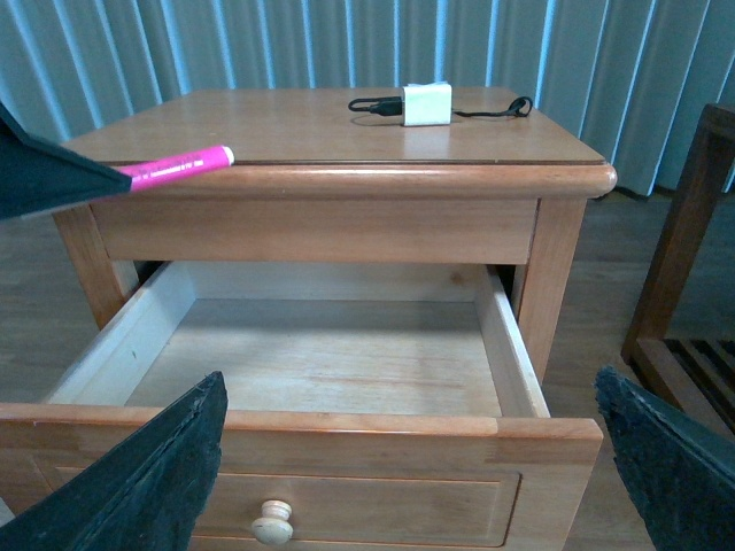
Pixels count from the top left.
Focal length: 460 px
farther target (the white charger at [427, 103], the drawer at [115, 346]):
The white charger.
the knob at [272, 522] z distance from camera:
27 centimetres.
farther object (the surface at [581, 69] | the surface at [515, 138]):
The surface at [581, 69].
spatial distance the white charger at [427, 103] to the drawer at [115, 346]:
37 centimetres.
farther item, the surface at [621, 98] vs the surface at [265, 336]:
The surface at [621, 98].
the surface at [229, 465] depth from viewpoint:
27 centimetres.
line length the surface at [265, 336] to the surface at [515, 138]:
32 centimetres.
